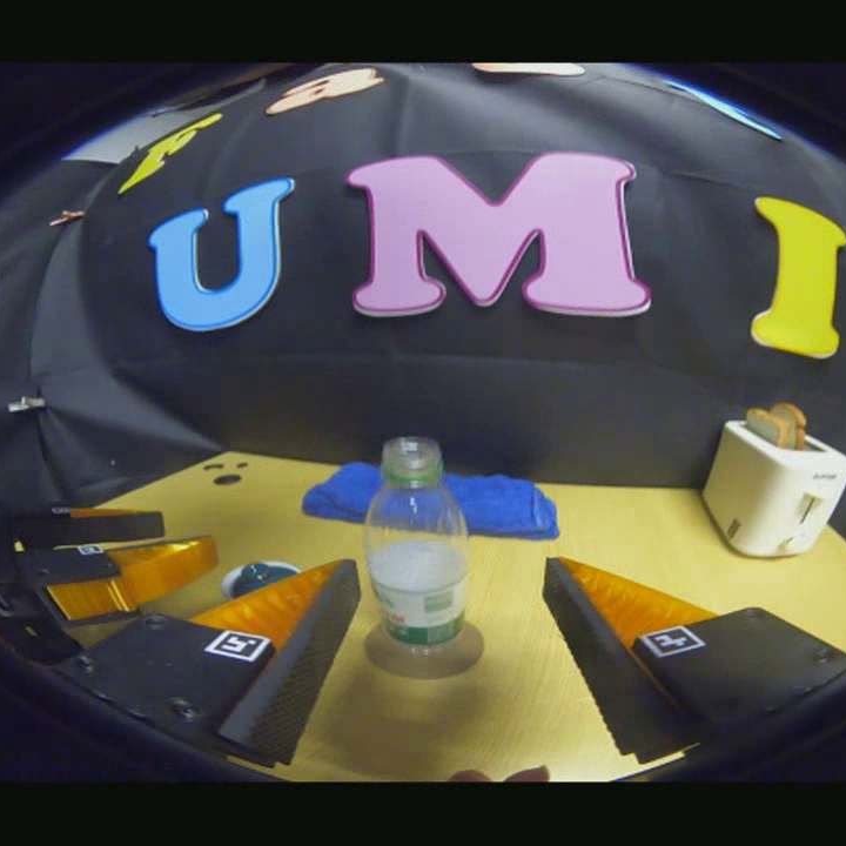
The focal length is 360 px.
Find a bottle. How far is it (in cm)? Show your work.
Pixel: (413, 524)
Edges: (364, 547), (467, 547)
Apparent size = 467 - 364 = 103 px
True size ~ 5.8 cm
Distance from the camera = focal length * true size / apparent size = 360 * 5.8 / 103 = 20.3 cm
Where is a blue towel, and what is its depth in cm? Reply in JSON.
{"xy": [507, 507], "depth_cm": 49.6}
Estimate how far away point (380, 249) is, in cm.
39.1
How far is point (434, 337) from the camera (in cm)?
47.7
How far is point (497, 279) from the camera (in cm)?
40.4
